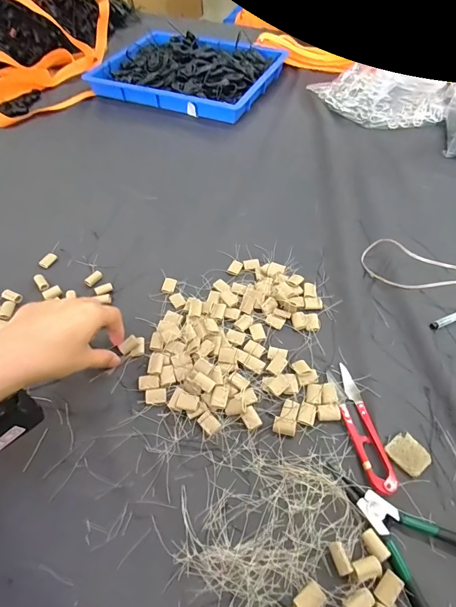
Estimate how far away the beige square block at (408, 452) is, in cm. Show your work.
Endpoints: (391, 439), (425, 470)
Actual span: about 4.0 cm
Apparent span = sqrt((425 - 391)^2 + (470 - 439)^2) = 46 px
Focal length: about 360 px
Distance = focal length * actual span / apparent span = 360 * 4.0 / 46 = 31.3 cm
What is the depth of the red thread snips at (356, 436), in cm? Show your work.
Endpoints: (338, 365), (394, 493)
Actual span: about 12.8 cm
Apparent span = sqrt((394 - 338)^2 + (493 - 365)^2) = 140 px
Distance = focal length * actual span / apparent span = 360 * 12.8 / 140 = 32.9 cm
